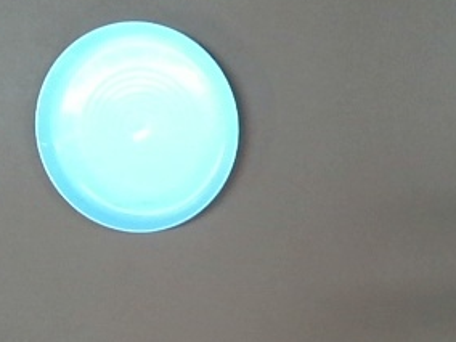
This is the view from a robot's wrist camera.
Question: Could you tell me whether the light blue plate would fit into a gap 40 centimeters wide?
Answer: Yes

